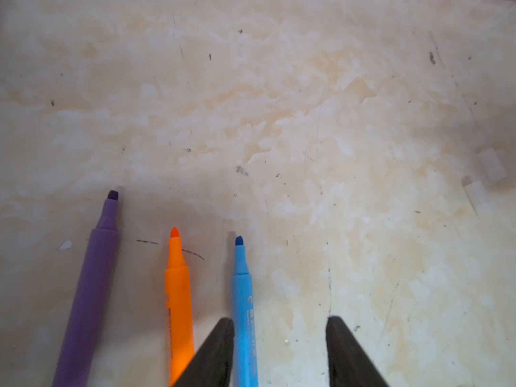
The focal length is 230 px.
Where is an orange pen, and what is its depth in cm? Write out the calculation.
Location: (177, 274)
Edge pixels: (166, 307), (191, 306)
Size in pixels = √((191 − 166)² + (307 − 306)²) = 25 px
Real size ≈ 1.5 cm
Distance from the camera = focal length × real size ÷ size in pixels = 230 × 1.5 ÷ 25 = 13.8 cm
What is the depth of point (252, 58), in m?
0.231
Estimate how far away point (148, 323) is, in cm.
14.7
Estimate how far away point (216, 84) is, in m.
0.211
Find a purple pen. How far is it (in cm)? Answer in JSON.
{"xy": [86, 315], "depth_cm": 13.0}
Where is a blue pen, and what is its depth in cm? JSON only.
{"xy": [246, 386], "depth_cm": 14.3}
